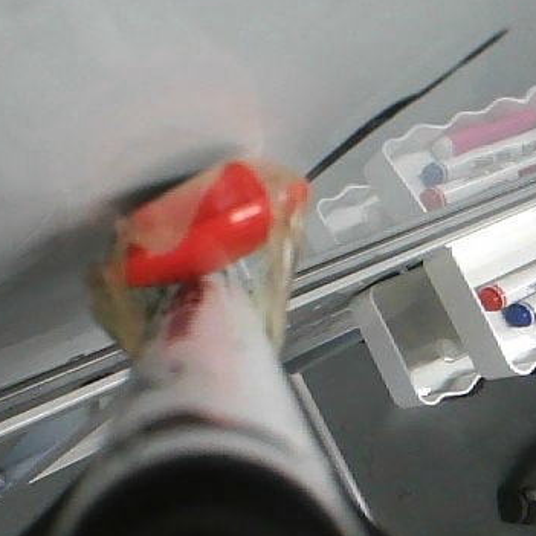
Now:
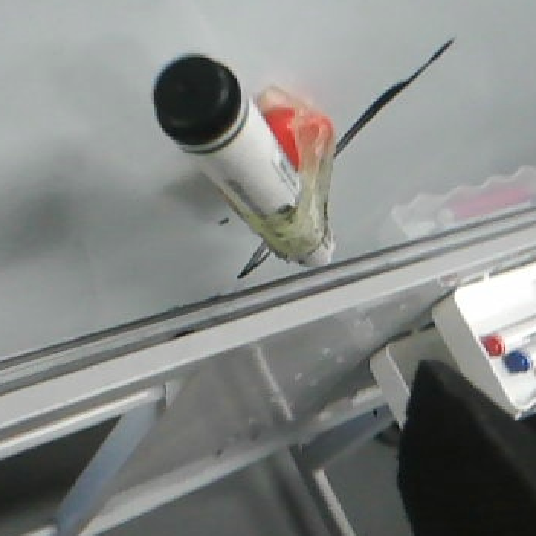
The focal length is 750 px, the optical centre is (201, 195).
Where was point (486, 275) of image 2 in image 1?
[488, 225]
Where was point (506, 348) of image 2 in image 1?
[506, 301]
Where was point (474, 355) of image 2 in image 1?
[469, 311]
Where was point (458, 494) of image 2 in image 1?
on the gripper
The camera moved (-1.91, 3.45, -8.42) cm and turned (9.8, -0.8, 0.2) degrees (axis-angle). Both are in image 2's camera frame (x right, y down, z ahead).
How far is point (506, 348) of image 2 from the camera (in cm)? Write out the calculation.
Match in image 1: (506, 301)
Lens distortion: small
Corrected for the turn = (506, 301) rotated by (-9.8, 0.8, -0.2) degrees = (531, 436)
Disparity in y = 436 - 348 = 88 px
Pixels from centre = 436 - 195 = 241 px
Depth = (focal length × move down - pixels from centre × move ahead) / disparity = (750 × 3.45 - 241 × (-8.42)) / 88 = (2587.5 - (-2029.22)) / 88 = 4616.72 / 88 = 52.5 cm
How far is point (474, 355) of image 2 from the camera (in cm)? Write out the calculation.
Match in image 1: (469, 311)
Lens distortion: small
Corrected for the turn = (469, 311) rotated by (-9.8, 0.8, -0.2) degrees = (493, 447)
Disparity in y = 447 - 355 = 92 px
Pixels from centre = 447 - 195 = 252 px
Depth = (focal length × move down - pixels from centre × move ahead) / disparity = (750 × 3.45 - 252 × (-8.42)) / 92 = (2587.5 - (-2121.84)) / 92 = 4709.34 / 92 = 51.2 cm
